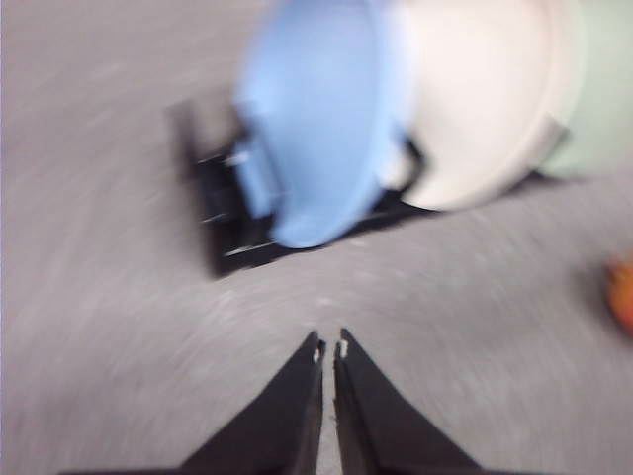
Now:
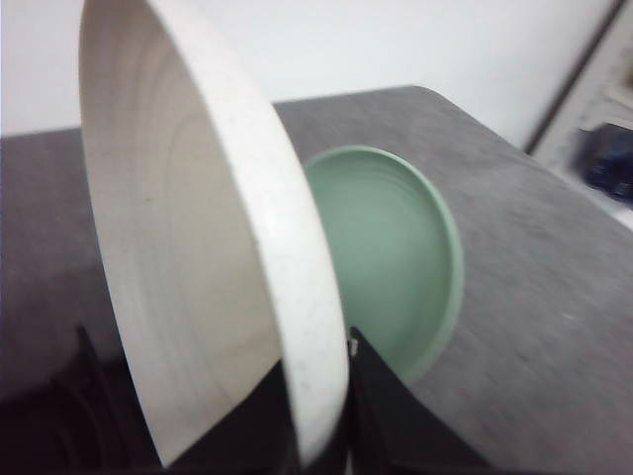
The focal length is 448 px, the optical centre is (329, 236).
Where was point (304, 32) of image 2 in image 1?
out of view
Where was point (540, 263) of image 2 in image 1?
out of view
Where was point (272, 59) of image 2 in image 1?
out of view
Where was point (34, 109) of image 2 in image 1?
out of view
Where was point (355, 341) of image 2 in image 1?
on the gripper
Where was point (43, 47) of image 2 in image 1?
out of view
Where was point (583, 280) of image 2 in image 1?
out of view
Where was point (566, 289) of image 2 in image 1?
out of view
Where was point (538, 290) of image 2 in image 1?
out of view
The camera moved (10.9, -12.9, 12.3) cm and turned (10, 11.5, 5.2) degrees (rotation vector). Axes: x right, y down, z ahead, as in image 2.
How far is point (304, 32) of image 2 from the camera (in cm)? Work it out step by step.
Same point in image 1: out of view, so can't triangulate
Depth by eye ≈ 68.4 cm
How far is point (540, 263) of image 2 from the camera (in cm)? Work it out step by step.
Same point in image 1: out of view, so can't triangulate
Depth by eye ≈ 59.6 cm
